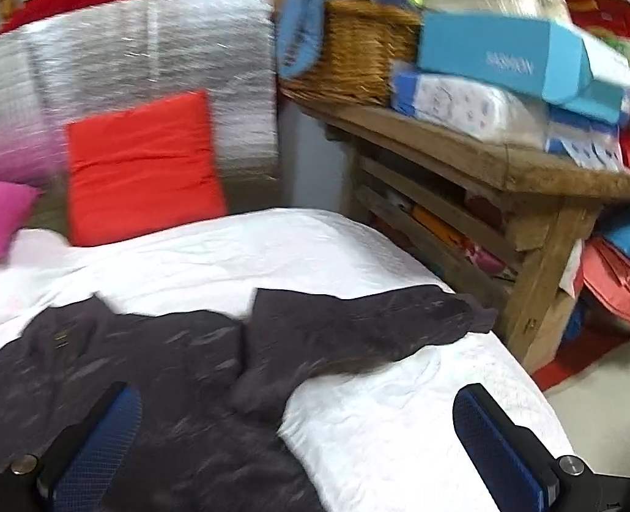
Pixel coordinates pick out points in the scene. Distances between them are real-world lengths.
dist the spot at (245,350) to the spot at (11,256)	54.8 cm.
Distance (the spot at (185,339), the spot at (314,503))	25.8 cm.
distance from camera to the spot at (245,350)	43.7 cm.
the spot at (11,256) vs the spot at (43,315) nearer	The spot at (43,315).
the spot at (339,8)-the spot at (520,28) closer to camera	The spot at (520,28).
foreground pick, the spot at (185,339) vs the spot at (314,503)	The spot at (314,503).
